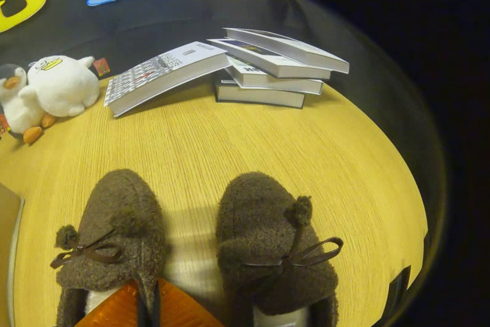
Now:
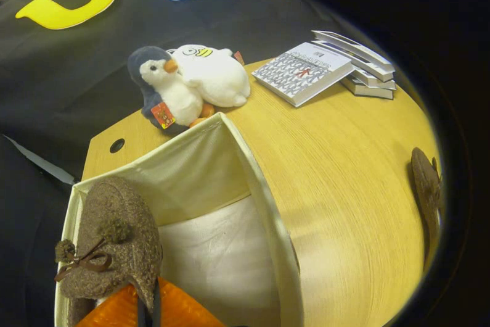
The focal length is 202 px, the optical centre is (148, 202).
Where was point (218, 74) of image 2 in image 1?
[50, 86]
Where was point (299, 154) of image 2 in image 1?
[77, 167]
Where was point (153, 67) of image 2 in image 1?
out of view
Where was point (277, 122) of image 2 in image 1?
[85, 133]
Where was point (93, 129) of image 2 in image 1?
out of view
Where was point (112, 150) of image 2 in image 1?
out of view
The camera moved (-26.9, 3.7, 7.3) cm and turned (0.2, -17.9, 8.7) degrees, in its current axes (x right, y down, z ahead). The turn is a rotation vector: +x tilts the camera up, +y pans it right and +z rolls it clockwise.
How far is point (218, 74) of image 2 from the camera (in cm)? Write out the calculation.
In image 1: (50, 86)
Lens distortion: too large to triangulate
Estimated depth: about 29.7 cm
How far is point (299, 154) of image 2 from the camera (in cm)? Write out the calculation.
In image 1: (77, 167)
Lens distortion: too large to triangulate
Estimated depth: about 25.4 cm
